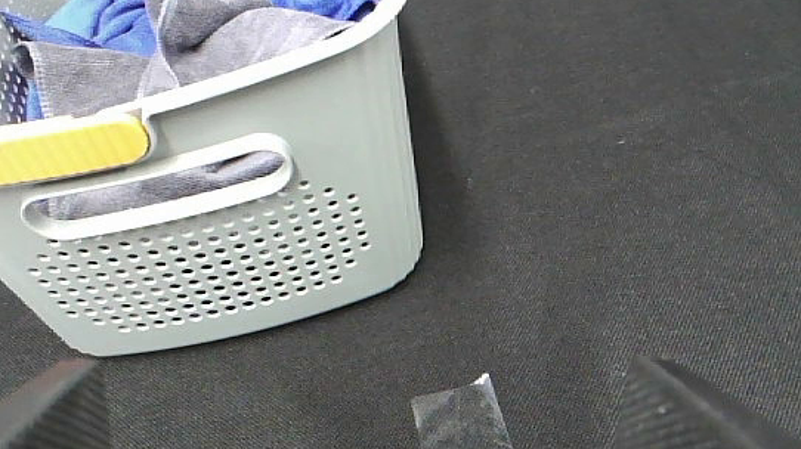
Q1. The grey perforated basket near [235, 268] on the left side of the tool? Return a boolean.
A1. true

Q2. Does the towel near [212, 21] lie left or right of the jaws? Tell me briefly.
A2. The towel near [212, 21] lies to the gripper's left.

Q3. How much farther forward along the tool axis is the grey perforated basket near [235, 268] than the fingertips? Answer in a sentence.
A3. In the pointing direction, the distance still to close between the jaws and the grey perforated basket near [235, 268] is 0.244 metres.

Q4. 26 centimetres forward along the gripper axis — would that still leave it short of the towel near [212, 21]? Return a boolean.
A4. true

